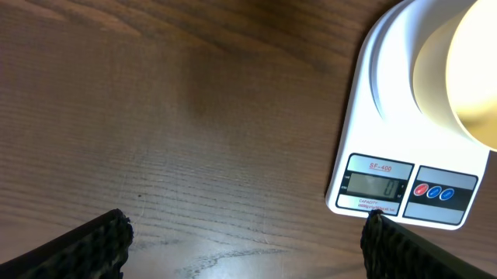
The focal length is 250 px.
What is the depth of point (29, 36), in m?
0.208
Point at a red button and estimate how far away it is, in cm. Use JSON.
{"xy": [422, 188], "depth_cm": 24.5}
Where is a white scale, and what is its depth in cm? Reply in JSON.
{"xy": [409, 170], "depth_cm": 23.9}
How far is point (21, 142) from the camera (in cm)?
21.4
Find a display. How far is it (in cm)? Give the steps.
Location: (370, 185)
Opposite edges: (371, 195), (374, 176)
Apparent span = √((374 − 371)² + (195 − 176)²) = 19 px
True span ≈ 1.9 cm
Distance from the camera = focal length × true span ÷ apparent span = 250 × 1.9 ÷ 19 = 25.0 cm
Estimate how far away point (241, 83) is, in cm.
23.3
